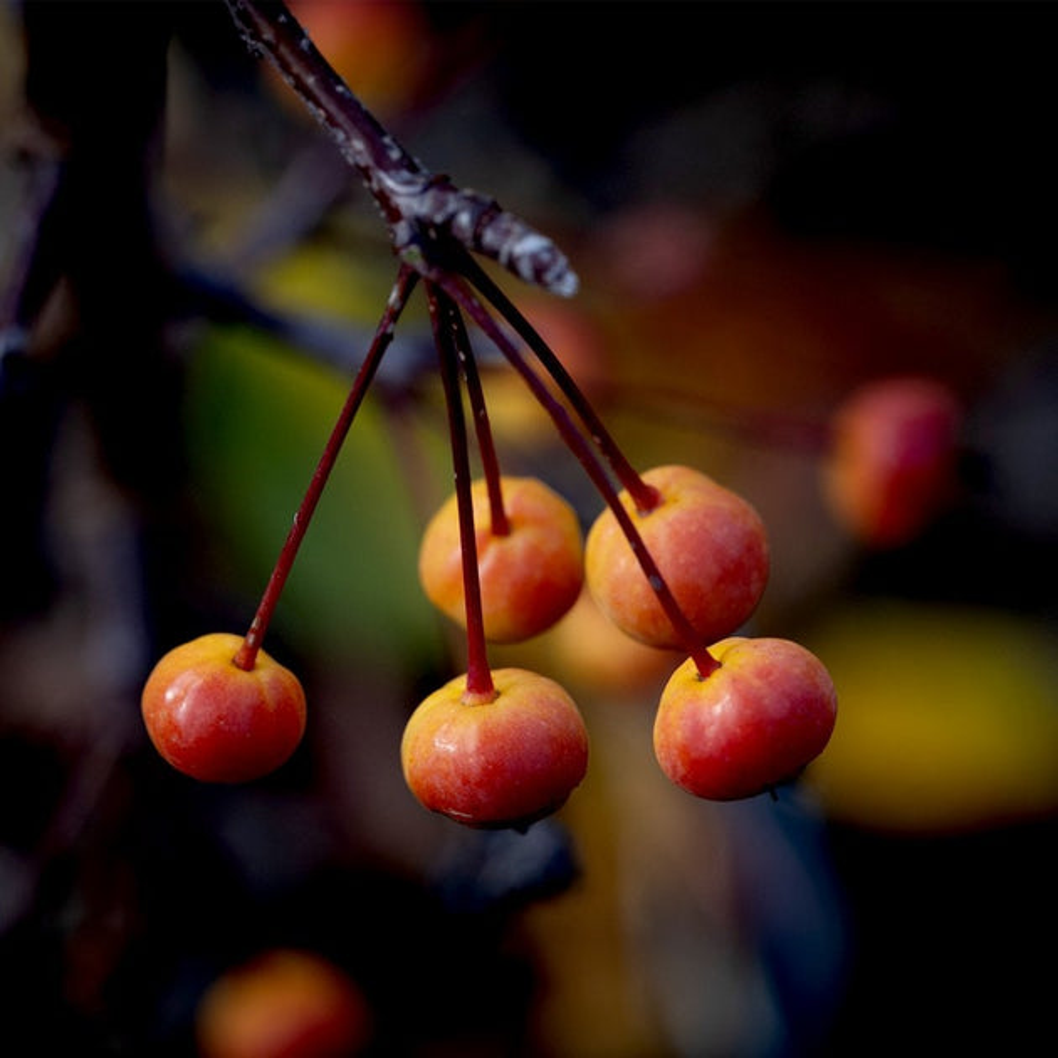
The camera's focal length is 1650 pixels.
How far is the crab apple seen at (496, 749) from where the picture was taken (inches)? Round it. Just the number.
4

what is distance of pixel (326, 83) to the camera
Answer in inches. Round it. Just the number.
4

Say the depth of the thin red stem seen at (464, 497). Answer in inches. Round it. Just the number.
5

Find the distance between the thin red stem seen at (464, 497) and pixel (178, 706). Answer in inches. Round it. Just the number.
1

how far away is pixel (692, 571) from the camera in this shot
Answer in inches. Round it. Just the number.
5

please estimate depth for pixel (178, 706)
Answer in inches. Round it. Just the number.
5

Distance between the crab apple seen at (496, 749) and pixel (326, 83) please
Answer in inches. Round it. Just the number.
2

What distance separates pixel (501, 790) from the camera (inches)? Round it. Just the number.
4

